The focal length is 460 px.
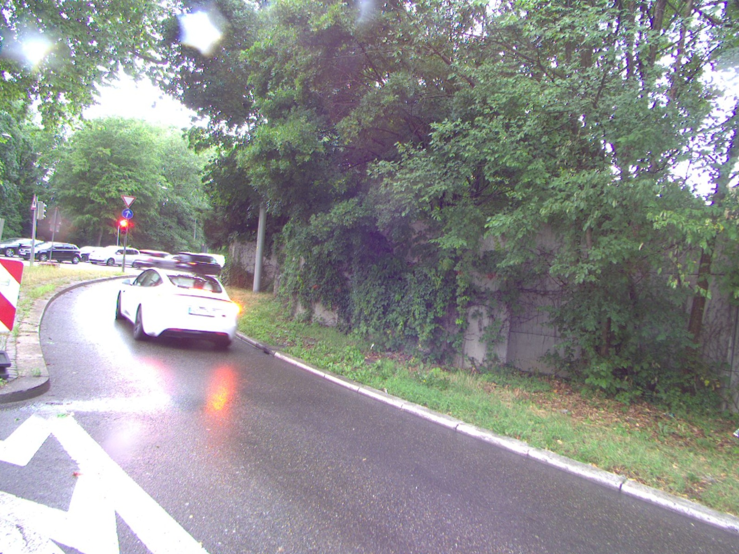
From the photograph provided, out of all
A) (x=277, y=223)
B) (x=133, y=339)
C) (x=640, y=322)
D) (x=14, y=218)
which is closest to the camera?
(x=640, y=322)

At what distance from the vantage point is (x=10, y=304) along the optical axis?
5.00 metres

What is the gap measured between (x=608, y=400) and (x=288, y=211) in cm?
821

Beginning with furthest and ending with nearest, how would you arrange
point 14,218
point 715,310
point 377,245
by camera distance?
1. point 14,218
2. point 377,245
3. point 715,310

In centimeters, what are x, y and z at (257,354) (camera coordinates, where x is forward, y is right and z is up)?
(986, -241, -161)

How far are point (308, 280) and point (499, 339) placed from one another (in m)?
6.69

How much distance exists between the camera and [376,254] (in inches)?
416

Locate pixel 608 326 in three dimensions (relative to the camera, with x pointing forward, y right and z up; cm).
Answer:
(810, 434, -87)

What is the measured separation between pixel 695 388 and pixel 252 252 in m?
21.7

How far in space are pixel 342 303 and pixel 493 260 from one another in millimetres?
5681

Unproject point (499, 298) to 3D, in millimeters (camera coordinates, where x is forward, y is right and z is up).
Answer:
(9267, 2665, -418)

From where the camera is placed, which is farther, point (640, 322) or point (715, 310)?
point (715, 310)

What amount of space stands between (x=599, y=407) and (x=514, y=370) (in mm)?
2324

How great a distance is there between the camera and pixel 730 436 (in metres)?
5.89

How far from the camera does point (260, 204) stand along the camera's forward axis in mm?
21440

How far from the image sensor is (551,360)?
914cm

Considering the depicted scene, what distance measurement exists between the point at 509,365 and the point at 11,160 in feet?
185

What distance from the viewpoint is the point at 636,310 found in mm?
7705

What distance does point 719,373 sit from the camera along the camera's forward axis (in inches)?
289

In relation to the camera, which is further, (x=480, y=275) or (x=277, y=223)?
(x=277, y=223)

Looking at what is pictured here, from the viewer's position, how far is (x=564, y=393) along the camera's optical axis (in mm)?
7745

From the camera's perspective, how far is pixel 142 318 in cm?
884

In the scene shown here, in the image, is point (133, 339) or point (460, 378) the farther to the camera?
point (133, 339)
